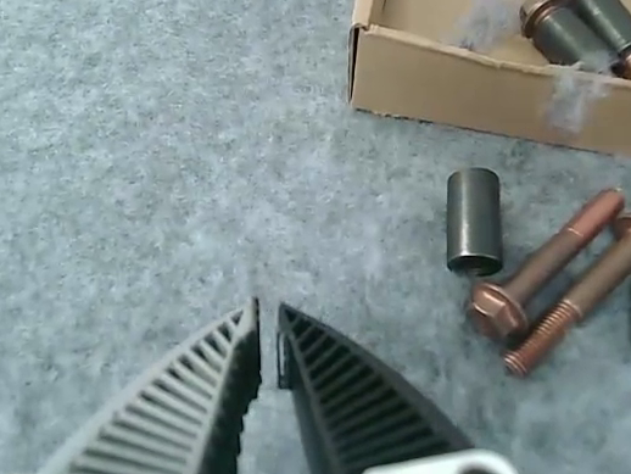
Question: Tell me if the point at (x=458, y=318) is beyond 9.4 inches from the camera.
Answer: nope

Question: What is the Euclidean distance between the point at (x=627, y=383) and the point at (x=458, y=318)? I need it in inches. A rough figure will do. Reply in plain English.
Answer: In the real scene, the point at (x=627, y=383) and the point at (x=458, y=318) are separated by 2 inches, point to point.

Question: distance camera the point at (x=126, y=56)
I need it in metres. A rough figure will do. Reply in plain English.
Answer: The point at (x=126, y=56) is at a depth of 0.24 metres.

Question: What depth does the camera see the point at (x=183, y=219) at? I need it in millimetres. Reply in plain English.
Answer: The point at (x=183, y=219) has a depth from the camera of 202 millimetres.

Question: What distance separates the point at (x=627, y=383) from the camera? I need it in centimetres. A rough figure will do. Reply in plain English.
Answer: The z-distance from the camera to the point at (x=627, y=383) is 18 centimetres.

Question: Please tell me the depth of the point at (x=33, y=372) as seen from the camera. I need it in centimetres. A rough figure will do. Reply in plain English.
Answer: The point at (x=33, y=372) appears at a camera distance of 18 centimetres.

